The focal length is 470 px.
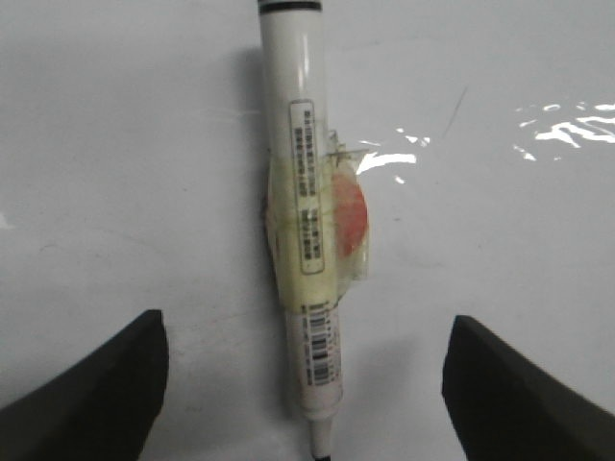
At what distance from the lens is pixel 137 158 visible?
0.13 m

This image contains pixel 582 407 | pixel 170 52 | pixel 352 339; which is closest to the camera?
pixel 582 407

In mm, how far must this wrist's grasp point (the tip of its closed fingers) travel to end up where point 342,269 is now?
25

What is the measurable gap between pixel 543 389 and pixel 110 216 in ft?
0.37

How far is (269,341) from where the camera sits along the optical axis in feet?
0.49

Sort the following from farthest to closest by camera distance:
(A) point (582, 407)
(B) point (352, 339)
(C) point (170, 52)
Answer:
1. (B) point (352, 339)
2. (C) point (170, 52)
3. (A) point (582, 407)

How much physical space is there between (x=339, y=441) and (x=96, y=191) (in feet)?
0.36

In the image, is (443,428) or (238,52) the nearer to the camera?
(238,52)

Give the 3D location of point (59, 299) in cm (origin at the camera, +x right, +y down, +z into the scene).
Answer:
(-7.1, 2.5, 13.7)

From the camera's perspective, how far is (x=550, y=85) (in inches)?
5.90

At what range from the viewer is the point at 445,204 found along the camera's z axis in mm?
150

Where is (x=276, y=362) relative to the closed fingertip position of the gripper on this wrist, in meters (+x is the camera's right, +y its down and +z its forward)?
(-0.010, 0.015, 0.034)

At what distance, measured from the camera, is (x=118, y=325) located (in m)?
0.14

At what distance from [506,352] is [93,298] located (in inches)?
4.35

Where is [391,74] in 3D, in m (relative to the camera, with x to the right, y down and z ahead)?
(0.025, -0.041, 0.142)

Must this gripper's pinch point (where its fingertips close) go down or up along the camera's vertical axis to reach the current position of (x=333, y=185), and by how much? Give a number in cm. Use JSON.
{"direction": "up", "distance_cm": 4.0}

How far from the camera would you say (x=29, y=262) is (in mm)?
134

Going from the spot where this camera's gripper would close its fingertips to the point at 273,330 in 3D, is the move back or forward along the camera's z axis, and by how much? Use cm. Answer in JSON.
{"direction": "forward", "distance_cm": 3.2}

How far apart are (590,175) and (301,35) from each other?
4.32 inches

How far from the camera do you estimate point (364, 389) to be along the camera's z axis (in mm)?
156

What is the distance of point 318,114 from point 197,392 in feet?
0.31

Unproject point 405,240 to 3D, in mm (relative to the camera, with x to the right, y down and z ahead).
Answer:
(31, 9, 150)

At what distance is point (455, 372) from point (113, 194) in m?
0.10

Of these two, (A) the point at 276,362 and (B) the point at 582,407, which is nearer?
(B) the point at 582,407

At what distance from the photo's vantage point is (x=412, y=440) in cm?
16.2

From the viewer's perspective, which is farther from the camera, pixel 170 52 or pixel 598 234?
pixel 598 234

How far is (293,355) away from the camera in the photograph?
5.14 inches
